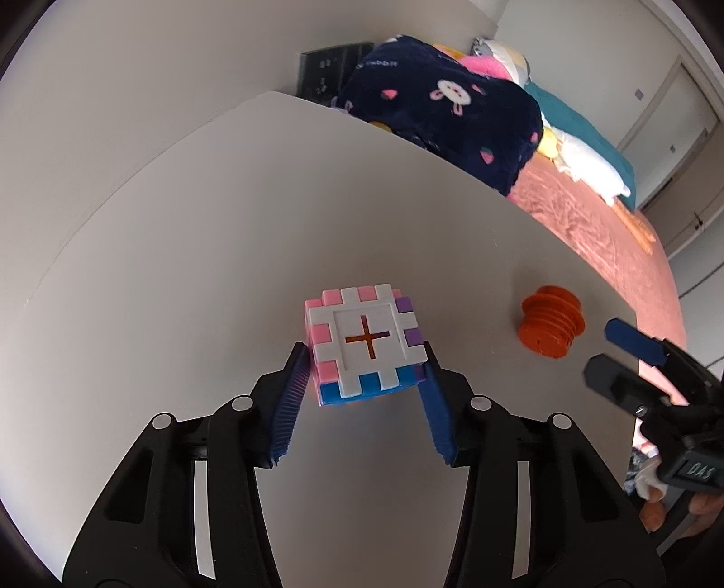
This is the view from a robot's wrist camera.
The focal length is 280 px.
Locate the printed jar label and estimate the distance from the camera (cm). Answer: No printed jar label in view
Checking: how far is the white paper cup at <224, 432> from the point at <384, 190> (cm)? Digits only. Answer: Not in this picture
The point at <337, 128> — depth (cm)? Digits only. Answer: 21.7
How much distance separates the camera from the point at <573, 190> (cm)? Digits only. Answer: 91.1
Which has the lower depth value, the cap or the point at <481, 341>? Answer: cap
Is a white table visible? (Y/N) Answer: Y
